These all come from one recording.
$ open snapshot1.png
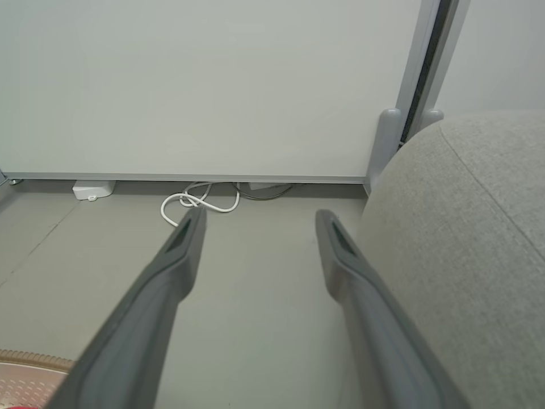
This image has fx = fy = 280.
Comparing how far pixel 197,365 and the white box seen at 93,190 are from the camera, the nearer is pixel 197,365.
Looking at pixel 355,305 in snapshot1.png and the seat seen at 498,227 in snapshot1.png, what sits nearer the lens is pixel 355,305 in snapshot1.png.
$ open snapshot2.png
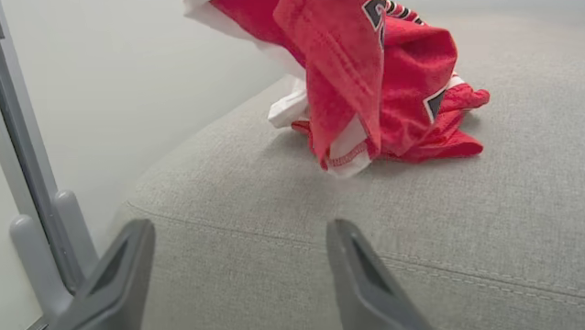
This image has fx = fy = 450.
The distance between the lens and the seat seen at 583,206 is 12.0in.
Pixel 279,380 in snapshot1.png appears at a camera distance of 15.5in.
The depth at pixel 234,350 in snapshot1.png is 16.8in.
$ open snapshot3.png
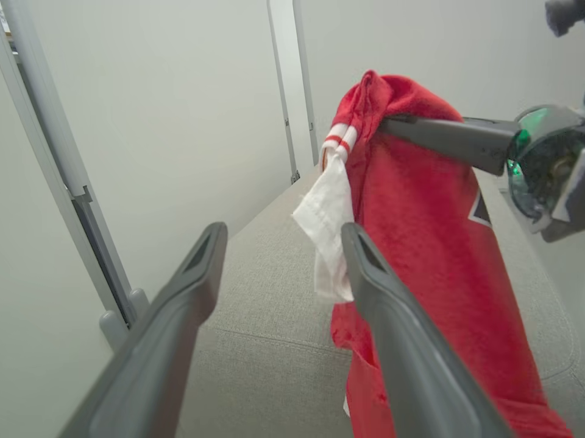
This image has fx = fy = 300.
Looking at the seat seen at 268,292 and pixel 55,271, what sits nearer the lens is the seat seen at 268,292.
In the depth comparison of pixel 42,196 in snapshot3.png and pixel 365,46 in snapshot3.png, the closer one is pixel 42,196 in snapshot3.png.
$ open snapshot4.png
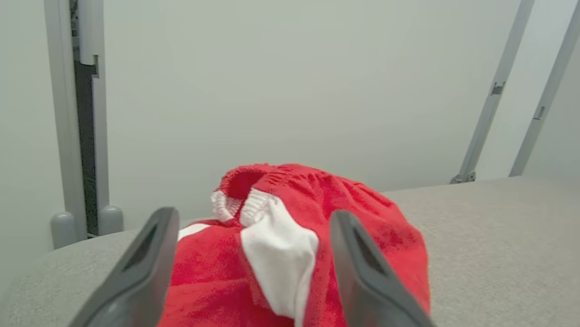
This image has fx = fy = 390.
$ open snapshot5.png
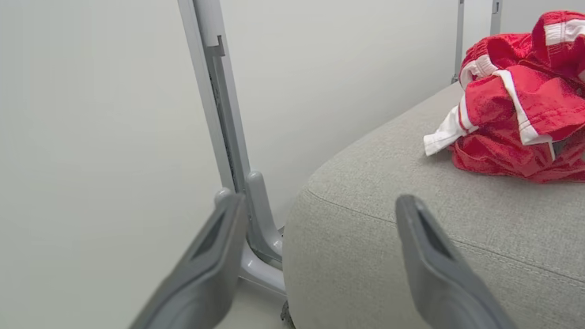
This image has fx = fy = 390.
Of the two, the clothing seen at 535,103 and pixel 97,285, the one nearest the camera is the clothing seen at 535,103.
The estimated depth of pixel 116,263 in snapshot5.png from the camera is 23.7in.
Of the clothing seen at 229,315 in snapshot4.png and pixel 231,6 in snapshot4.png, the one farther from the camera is pixel 231,6 in snapshot4.png.
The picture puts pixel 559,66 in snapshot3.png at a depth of 34.7in.
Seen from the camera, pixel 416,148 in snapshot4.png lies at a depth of 42.9in.
